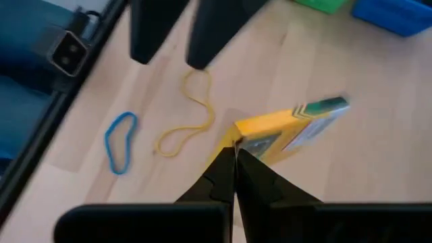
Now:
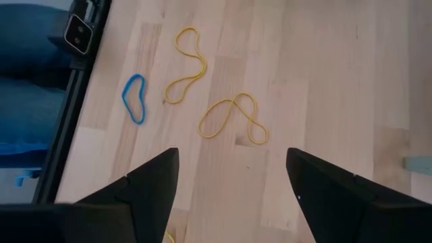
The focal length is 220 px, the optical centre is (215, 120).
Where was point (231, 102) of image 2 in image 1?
hidden
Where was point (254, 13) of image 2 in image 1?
[278, 66]
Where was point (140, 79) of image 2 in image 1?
[131, 119]
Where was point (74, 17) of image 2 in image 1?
[68, 34]
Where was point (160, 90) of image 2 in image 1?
[153, 136]
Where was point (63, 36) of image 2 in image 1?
[47, 55]
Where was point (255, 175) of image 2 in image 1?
out of view
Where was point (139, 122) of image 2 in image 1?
[119, 172]
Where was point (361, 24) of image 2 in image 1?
[396, 103]
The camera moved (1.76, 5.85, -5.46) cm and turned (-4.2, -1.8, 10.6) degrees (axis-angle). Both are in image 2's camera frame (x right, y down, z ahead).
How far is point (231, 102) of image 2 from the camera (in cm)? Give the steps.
Same point in image 1: hidden, so can't triangulate
Depth ≈ 31.8 cm
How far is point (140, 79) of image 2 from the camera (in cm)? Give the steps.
Same point in image 1: (131, 119)
Lens distortion: small
Corrected for the turn = (131, 119) rotated by (4.2, 1.8, -10.6) degrees = (139, 118)
Shift in y = 118 - 79 = 39 px
Pixels from centre = 118 - 120 = -2 px
Depth = (focal length × move down - pixels from centre × move ahead) / shift = (220 × 5.85 - (-2) × (-5.46)) / 39 = (1287 - 10.92) / 39 = 1276.08 / 39 = 32.7 cm
